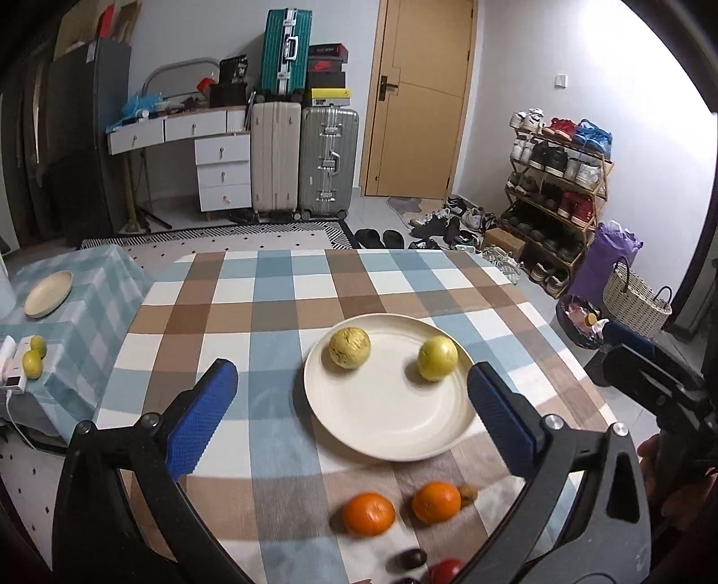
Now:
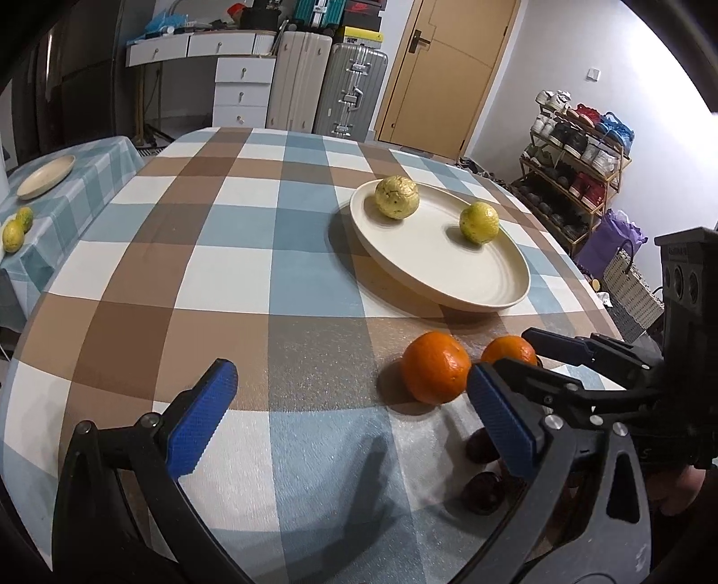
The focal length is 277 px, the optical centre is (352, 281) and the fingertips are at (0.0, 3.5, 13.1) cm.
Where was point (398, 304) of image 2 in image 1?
[351, 457]
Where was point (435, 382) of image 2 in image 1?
[365, 530]
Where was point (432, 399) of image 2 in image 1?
[366, 535]
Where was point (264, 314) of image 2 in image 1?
[247, 480]
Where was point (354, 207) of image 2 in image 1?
[310, 367]
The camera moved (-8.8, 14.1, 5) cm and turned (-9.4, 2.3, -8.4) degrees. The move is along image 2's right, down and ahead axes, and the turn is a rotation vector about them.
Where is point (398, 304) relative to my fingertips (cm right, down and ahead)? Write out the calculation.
Match in image 1: (351, 457)
Lens distortion: too large to triangulate
Depth ≈ 27.4 cm
Right of the camera = (x - centre x) * depth / focal length = (398 - 352) * 27.4 / 277 = 4.6 cm
Down from the camera = (y - centre y) * depth / focal length = (304 - 281) * 27.4 / 277 = 2.3 cm
From the fingertips = (right, down, depth) - fingertips = (4.6, 2.3, 27.4) - (0.0, 3.5, 13.1) = (4.6, -1.2, 14.3) cm
Between the fingers? no
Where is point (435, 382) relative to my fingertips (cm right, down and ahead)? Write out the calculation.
Match in image 1: (365, 530)
Lens distortion: too large to triangulate
Depth ≈ 17.7 cm
Right of the camera ≈ 5.8 cm
Down from the camera ≈ 7.0 cm
From the fingertips = (right, down, depth) - fingertips = (5.8, 7.0, 17.7) - (0.0, 3.5, 13.1) = (5.8, 3.5, 4.6) cm
Between the fingers? no
